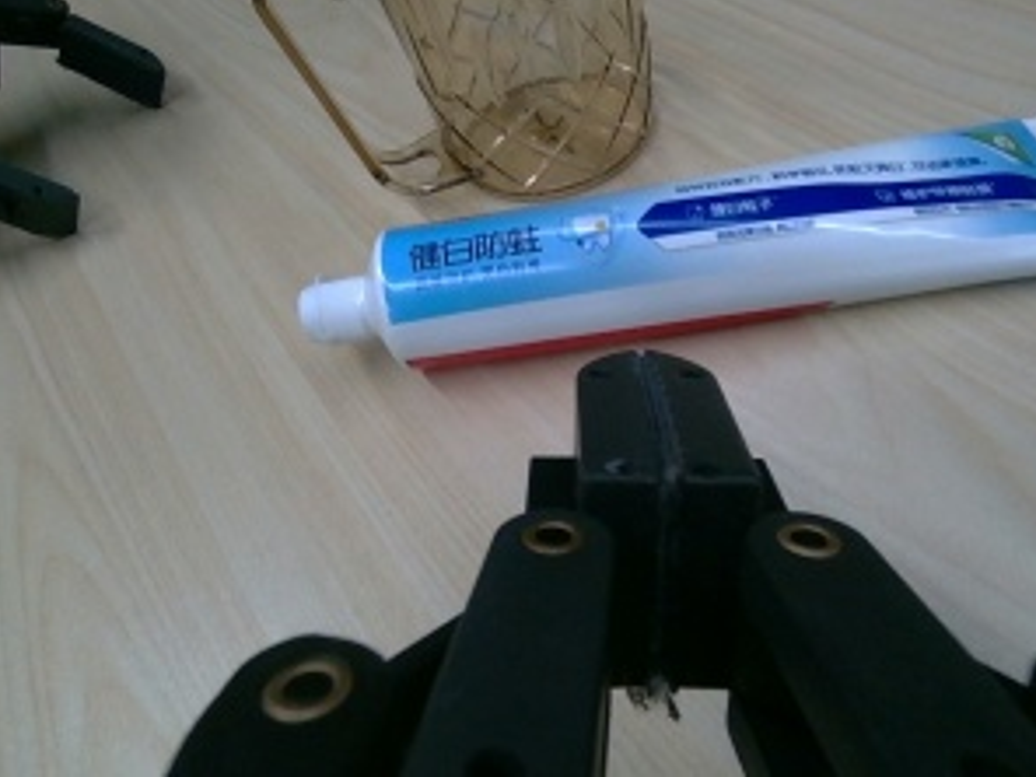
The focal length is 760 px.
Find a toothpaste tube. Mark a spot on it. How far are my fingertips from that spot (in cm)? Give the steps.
Where the fingertips would meet: pixel (622, 401), depth ≈ 11.2 cm
Toothpaste tube: pixel (733, 253), depth ≈ 18.3 cm
Forward = object depth − fingertip depth = 18.3 − 11.2 = 7.1 cm
Right of the fingertips ≈ 3.2 cm
Down from the fingertips ≈ -3.1 cm
Total distance = √(forward² + right² + down²) = √(7.1² + 3.2² + (-3.1)²) = 8.4 cm
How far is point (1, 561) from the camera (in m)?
0.20
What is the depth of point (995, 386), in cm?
17.5
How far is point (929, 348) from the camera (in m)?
0.18
